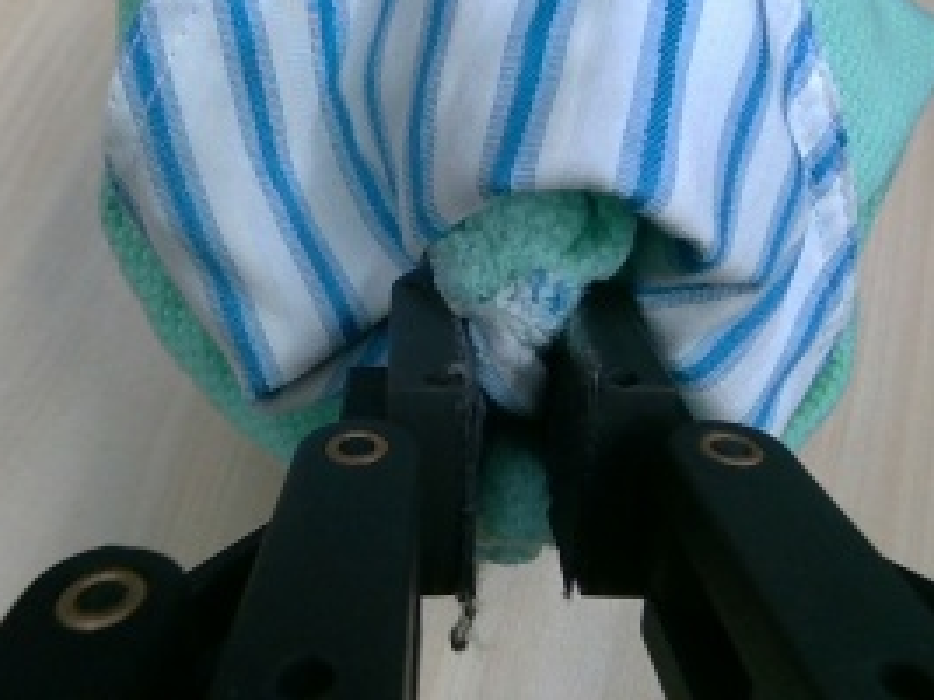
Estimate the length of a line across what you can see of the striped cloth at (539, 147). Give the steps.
Actual span ≈ 8.5 cm
Edges: (110, 147), (841, 147)
Span in pixels = 841 - 110 = 731 px
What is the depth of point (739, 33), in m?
0.078
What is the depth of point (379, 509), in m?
0.063
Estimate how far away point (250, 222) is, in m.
0.093
